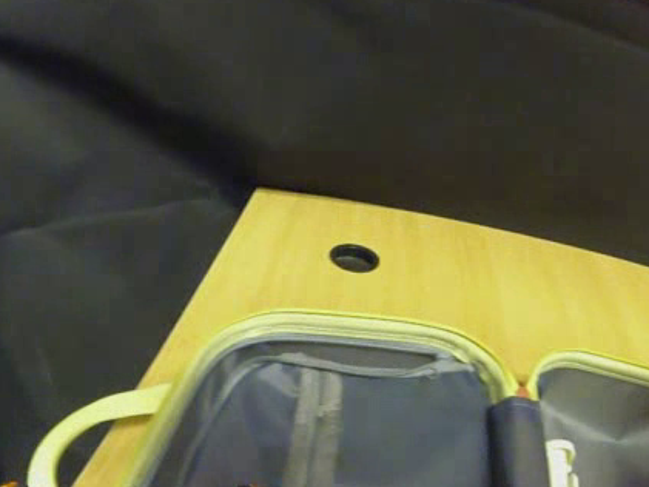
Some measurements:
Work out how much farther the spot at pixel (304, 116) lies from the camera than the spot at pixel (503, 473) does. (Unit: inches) 12.8 in.
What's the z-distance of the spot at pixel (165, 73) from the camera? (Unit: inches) 22.8 in.
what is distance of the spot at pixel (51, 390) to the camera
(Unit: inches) 25.9 in.
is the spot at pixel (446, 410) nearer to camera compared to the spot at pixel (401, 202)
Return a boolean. True
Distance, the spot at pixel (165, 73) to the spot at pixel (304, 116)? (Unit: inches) 7.3 in.
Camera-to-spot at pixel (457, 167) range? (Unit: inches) 24.5 in.
